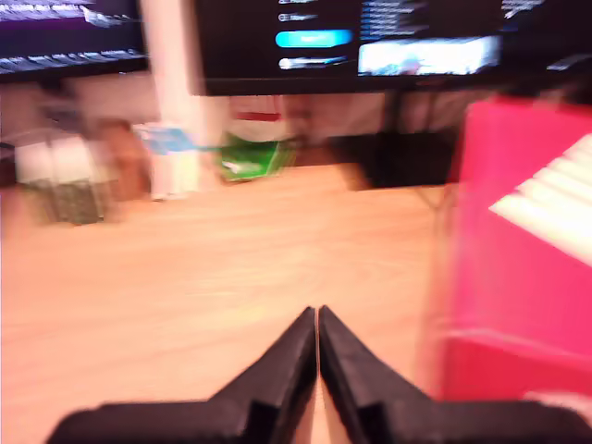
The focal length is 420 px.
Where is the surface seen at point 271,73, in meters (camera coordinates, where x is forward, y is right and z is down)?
(0.462, -0.039, -0.174)

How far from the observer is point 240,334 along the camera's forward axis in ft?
0.990

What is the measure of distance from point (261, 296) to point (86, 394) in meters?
0.136

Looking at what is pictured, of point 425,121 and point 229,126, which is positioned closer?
point 229,126

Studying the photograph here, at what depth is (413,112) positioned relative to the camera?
66.7 centimetres

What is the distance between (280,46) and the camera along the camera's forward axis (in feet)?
1.483

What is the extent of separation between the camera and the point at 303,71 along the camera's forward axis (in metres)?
0.467

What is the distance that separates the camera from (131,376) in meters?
0.268

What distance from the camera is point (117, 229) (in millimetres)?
418

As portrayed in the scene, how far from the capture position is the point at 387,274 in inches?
14.50

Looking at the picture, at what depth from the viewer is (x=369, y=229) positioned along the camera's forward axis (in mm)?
433

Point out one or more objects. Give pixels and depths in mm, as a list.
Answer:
- red box [518, 259]: 189 mm

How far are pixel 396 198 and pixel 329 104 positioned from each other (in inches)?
8.42

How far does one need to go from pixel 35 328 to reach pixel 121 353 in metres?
0.072

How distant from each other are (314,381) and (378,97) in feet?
1.919

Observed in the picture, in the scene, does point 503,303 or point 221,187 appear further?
point 221,187

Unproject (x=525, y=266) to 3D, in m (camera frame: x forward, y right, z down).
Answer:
(0.184, 0.096, 0.016)

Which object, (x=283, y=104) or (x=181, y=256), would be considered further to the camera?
(x=283, y=104)
